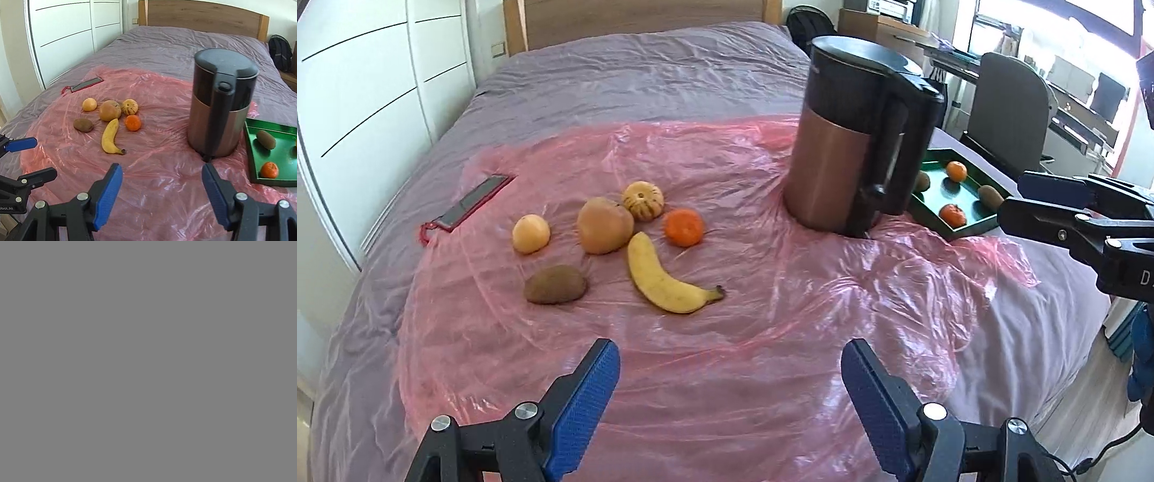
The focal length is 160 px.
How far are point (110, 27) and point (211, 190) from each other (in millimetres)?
1986

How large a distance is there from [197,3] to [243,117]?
1.718 meters

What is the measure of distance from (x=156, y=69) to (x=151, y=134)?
0.446m

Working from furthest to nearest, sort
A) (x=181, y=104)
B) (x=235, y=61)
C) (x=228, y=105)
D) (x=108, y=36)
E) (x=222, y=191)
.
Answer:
(x=108, y=36) → (x=181, y=104) → (x=235, y=61) → (x=228, y=105) → (x=222, y=191)

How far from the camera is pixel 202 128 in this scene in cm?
33.0

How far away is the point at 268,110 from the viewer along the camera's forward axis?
472 millimetres

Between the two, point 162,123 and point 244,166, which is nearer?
point 244,166

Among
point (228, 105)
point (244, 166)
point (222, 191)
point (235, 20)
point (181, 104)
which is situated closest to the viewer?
point (222, 191)

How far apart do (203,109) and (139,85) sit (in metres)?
0.358

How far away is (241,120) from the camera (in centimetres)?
28.8

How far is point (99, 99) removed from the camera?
56.8 cm

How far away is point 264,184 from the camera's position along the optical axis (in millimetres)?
253

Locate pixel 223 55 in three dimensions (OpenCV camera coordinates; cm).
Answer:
(14.4, -13.1, 26.3)

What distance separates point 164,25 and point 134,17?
0.450 m

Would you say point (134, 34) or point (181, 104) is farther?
point (134, 34)

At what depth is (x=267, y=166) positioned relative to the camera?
0.874ft

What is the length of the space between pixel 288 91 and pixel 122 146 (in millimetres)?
951

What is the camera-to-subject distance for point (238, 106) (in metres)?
0.256

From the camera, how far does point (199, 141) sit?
35.9 centimetres

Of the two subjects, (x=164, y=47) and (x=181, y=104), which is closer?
(x=181, y=104)

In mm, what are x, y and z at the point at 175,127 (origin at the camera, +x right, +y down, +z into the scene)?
(79, 20, 443)

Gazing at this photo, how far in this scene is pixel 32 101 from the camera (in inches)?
24.35

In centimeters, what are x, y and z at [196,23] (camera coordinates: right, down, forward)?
(52.7, -112.7, 147.1)
